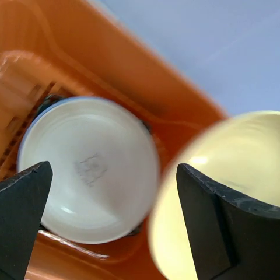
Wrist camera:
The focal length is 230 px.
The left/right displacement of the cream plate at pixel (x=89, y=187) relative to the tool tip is 1.5 in to the left.
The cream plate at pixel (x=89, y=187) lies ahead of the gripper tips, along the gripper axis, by 2.8 in.
